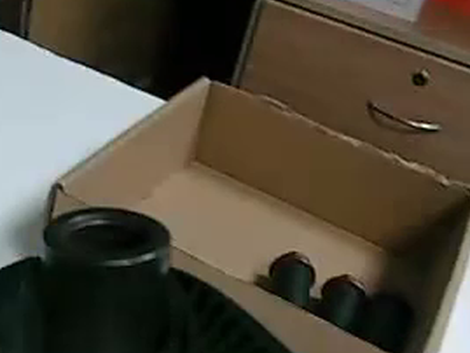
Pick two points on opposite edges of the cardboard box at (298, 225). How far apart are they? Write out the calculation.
Physical size ≈ 15.9 cm
Edge pixels: (146, 118), (445, 328)
Apparent size = √((445 - 146)² + (328 - 118)²) = 365 px
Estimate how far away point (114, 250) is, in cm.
12.5
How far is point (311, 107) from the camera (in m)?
1.212
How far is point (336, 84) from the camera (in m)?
1.178
